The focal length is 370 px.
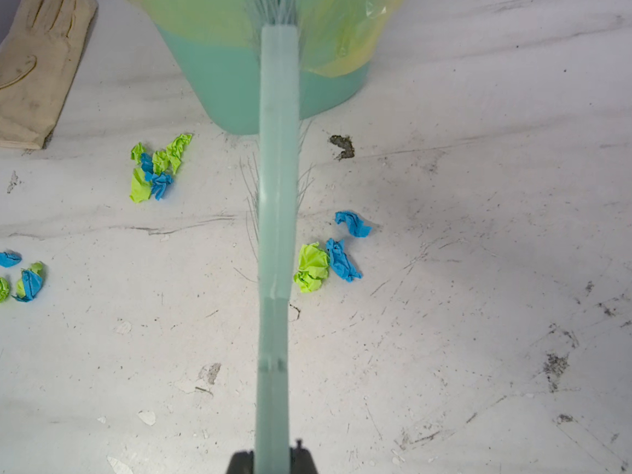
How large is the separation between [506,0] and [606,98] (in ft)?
0.463

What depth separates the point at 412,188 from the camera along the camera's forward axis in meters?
0.370

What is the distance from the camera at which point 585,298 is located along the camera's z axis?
327 mm

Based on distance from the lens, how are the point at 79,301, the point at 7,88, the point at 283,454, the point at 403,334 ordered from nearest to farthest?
the point at 283,454 → the point at 403,334 → the point at 79,301 → the point at 7,88

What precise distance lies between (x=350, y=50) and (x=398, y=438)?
0.961 feet

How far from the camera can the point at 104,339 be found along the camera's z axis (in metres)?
0.337

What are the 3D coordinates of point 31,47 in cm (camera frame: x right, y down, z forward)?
(-39.2, -24.3, 47.3)

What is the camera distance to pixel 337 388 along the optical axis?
31.1cm

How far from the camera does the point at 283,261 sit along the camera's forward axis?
9.4 cm

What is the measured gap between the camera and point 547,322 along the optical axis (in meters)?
0.322

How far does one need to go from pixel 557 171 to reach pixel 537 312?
12.5 centimetres

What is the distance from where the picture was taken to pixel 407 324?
32.7 cm

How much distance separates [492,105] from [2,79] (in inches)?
23.62

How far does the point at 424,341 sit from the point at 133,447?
0.270 metres

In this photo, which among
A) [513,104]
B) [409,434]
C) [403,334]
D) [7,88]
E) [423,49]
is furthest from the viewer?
[7,88]

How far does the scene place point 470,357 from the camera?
316 millimetres

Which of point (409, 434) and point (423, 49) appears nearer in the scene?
point (409, 434)

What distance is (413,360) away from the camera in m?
0.317

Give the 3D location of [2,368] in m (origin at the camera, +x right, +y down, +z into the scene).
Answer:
(-0.321, 0.126, 0.332)

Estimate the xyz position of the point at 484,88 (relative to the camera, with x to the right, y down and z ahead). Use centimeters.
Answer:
(16.3, -13.6, 40.2)

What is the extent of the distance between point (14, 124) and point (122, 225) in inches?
8.66

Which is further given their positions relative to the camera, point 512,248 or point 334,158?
point 334,158

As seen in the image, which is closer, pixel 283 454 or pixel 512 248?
pixel 283 454
